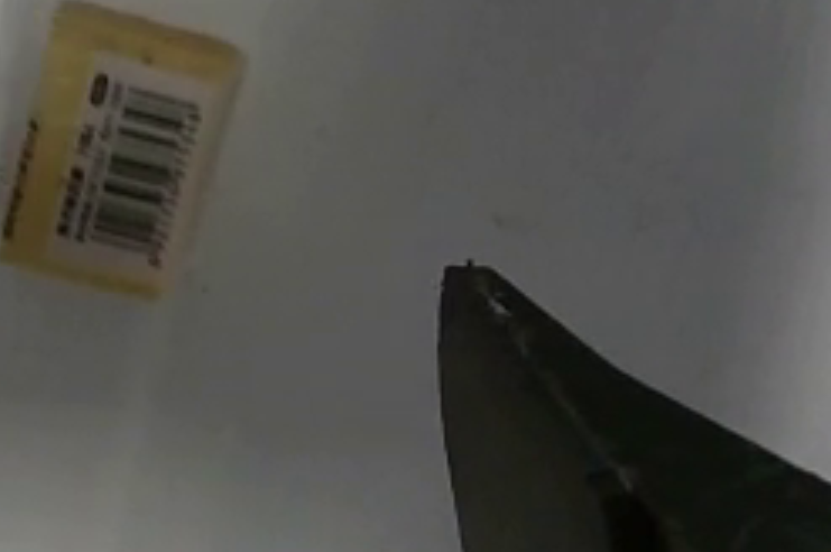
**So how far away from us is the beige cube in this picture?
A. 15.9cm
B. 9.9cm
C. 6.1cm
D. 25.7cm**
A

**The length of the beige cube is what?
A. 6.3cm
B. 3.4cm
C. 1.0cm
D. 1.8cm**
B

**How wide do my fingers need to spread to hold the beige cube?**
2.3cm

